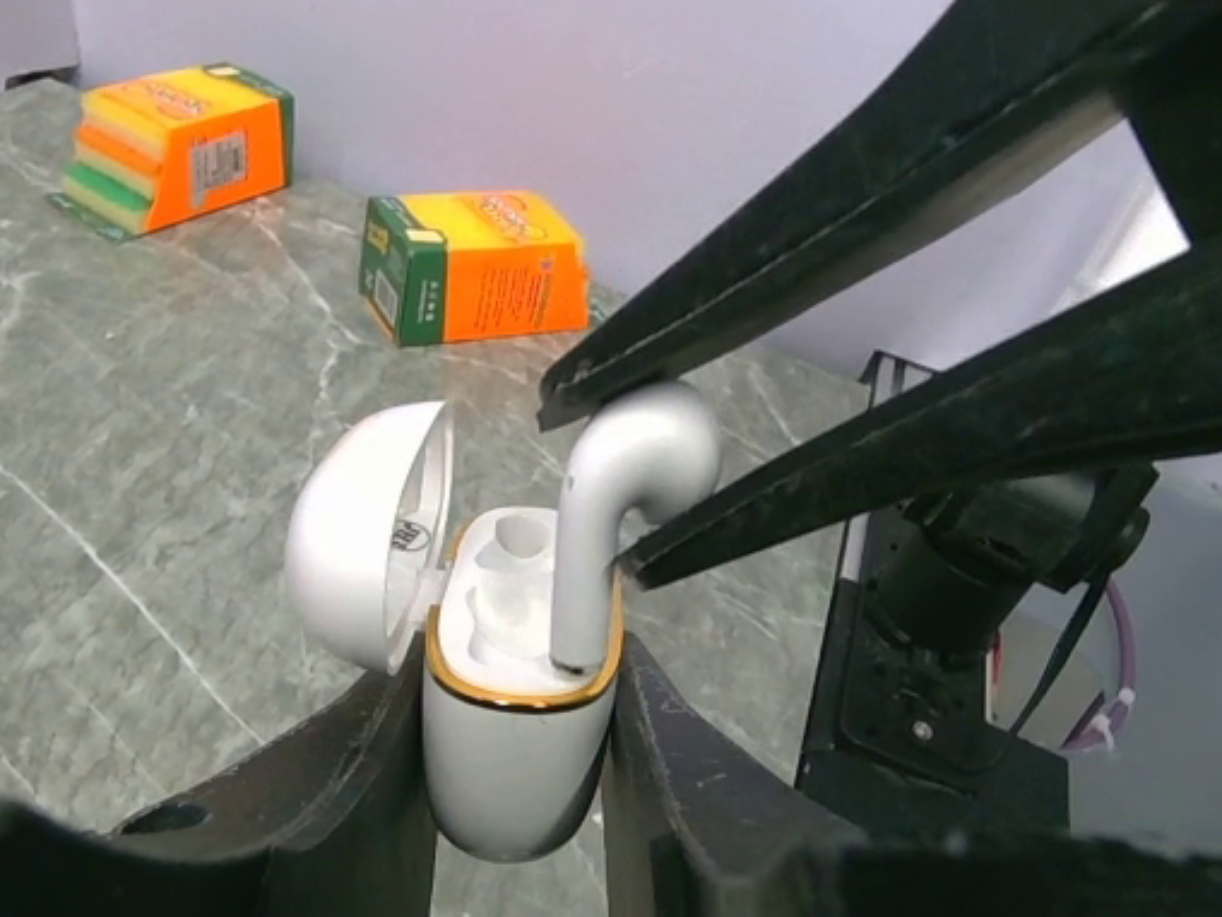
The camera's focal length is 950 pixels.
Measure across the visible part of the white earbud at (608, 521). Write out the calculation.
True size: about 2.8 cm
Endpoints: (551, 612), (692, 391)
Size in pixels = sqrt((692 - 551)^2 + (612 - 391)^2) = 262 px
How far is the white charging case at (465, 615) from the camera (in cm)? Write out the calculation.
True size: about 5.3 cm
Endpoints: (346, 434), (589, 802)
Size in pixels = sqrt((589 - 346)^2 + (802 - 434)^2) = 441 px
Distance = focal length * true size / size in pixels = 950 * 5.3 / 441 = 11.4 cm
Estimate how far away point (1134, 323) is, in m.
0.065
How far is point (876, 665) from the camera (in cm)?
46.5
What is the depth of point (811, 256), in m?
0.078
